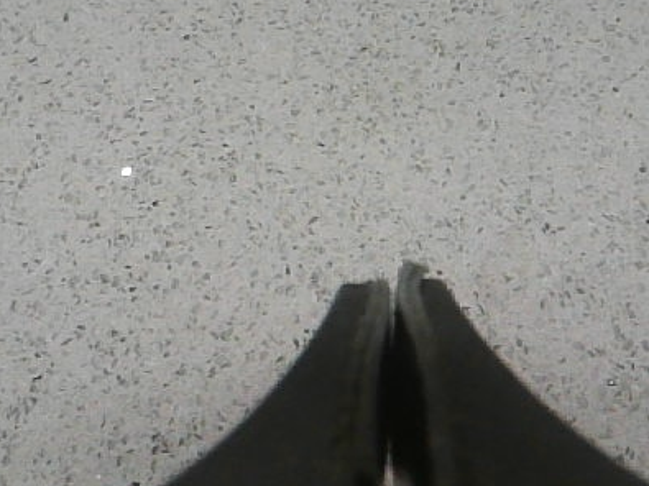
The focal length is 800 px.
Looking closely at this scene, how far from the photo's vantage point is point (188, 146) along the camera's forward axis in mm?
285

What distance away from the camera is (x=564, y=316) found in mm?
250

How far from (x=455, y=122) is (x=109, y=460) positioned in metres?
0.153

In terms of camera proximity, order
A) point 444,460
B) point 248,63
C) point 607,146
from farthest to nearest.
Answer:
point 248,63, point 607,146, point 444,460

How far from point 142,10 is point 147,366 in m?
0.140

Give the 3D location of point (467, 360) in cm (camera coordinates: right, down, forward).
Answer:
(1.6, 1.3, 9.4)

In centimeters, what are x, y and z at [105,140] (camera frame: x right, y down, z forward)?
(-7.7, -3.6, 28.9)

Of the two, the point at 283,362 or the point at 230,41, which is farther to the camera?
the point at 230,41

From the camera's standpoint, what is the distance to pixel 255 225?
271 mm

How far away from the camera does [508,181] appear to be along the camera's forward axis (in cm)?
26.9

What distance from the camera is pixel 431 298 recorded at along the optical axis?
0.114 meters

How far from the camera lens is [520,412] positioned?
0.082 metres

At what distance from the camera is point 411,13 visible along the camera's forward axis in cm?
30.0

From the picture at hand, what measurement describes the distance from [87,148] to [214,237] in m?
0.059

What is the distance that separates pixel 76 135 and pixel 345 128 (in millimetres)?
95

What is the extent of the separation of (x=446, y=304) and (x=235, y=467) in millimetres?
46

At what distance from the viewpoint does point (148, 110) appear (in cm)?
29.3

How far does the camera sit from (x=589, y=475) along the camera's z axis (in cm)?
7.1

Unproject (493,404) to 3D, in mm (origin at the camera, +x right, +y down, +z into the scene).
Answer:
(17, 16, 84)

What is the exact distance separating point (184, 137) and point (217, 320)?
0.227 ft

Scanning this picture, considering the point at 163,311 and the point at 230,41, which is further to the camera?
the point at 230,41

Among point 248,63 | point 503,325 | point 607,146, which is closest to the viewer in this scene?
point 503,325
